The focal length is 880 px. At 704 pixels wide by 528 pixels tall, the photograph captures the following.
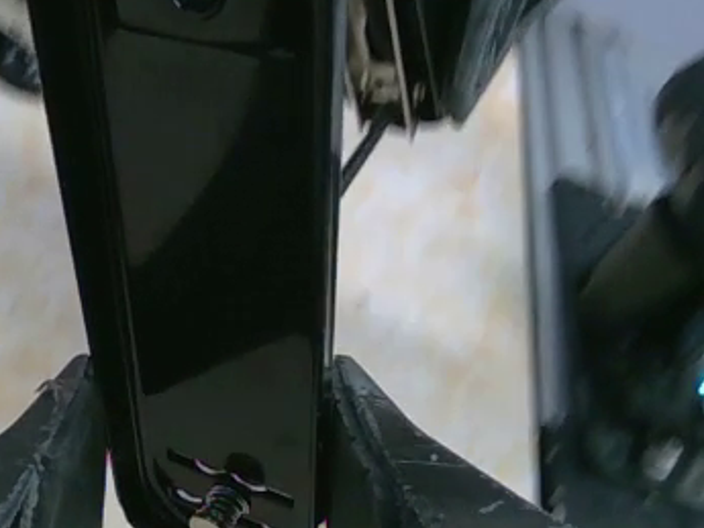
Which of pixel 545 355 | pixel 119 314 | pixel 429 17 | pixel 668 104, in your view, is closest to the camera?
pixel 119 314

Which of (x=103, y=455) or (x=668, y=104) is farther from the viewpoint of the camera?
(x=668, y=104)

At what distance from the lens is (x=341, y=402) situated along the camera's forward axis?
4.82 inches

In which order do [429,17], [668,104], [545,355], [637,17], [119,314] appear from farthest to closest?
[637,17] > [545,355] > [668,104] > [429,17] > [119,314]

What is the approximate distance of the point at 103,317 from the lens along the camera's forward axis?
0.356 feet

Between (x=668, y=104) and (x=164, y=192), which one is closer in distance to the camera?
(x=164, y=192)

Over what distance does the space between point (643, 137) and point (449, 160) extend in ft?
0.555

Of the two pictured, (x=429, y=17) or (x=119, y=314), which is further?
(x=429, y=17)

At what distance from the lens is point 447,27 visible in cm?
17.1

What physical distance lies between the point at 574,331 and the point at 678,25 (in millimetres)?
355

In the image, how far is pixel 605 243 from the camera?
1.616ft

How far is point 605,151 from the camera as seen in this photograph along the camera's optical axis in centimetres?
57.3

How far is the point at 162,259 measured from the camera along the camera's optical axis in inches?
4.03

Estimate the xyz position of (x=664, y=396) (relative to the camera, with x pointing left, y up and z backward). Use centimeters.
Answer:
(-13.6, -5.9, -41.7)

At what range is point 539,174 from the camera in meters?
0.529

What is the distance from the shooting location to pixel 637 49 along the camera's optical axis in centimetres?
69.4

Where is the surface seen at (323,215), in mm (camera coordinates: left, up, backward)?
(3, 5, -97)

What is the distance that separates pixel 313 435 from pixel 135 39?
0.058m

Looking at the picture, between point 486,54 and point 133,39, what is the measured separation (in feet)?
0.345

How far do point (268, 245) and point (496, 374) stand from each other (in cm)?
32.1

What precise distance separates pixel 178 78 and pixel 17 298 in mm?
260

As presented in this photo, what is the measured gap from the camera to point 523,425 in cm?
39.5

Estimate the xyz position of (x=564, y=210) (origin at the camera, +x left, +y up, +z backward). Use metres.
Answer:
(-0.113, 0.029, -0.501)
